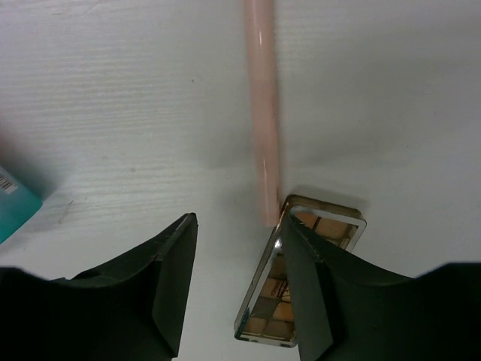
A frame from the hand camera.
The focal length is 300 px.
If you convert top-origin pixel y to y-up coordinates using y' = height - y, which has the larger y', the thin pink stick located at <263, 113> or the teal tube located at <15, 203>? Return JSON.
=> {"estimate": "the thin pink stick"}
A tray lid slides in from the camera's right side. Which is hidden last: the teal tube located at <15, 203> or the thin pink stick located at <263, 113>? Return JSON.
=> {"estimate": "the teal tube"}
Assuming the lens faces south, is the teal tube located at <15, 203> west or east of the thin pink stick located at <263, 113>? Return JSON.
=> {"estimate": "east"}
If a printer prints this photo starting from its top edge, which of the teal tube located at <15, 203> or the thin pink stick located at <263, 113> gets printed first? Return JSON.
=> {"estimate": "the thin pink stick"}
